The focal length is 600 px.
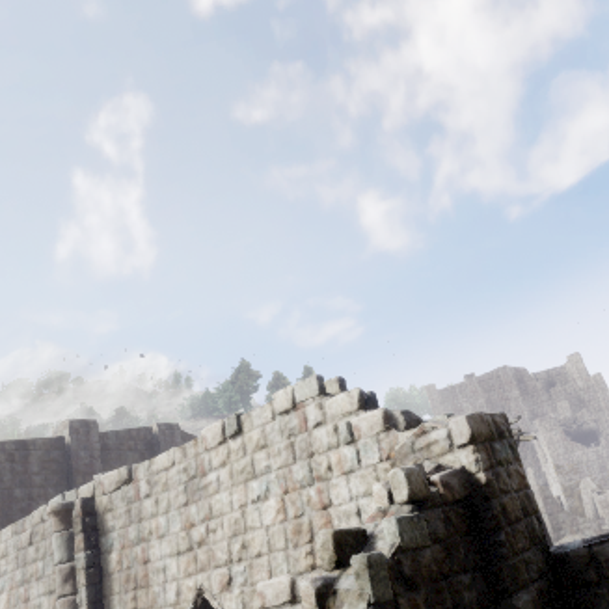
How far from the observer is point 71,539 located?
13750mm

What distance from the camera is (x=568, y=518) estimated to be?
155 feet

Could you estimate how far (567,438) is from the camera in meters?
58.8

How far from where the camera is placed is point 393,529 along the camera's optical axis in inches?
257

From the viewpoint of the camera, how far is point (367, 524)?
23.3 feet

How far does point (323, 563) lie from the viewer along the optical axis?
21.2 ft

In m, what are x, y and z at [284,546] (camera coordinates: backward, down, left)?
(-10.08, 4.08, 0.29)

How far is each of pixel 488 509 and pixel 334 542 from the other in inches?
90.6

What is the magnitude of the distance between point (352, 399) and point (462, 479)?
2.43 meters

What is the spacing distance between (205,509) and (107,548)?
3.50m

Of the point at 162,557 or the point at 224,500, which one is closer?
the point at 224,500

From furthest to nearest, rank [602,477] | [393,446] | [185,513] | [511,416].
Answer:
[511,416], [602,477], [185,513], [393,446]

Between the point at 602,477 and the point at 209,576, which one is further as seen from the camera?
the point at 602,477

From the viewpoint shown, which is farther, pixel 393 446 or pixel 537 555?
pixel 393 446

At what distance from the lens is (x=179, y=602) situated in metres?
11.6

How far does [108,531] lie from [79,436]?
13.0 metres

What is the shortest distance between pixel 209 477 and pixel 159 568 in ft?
7.58

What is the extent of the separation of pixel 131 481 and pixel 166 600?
2563 millimetres

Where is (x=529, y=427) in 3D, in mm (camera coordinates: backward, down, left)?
(-64442, 13925, -25141)

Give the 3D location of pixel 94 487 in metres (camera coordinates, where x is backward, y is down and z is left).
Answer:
(-14.12, 4.22, 4.72)

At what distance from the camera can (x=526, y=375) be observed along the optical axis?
71.1 m

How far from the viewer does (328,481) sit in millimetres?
9672

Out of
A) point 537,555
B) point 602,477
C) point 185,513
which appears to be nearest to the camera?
point 537,555
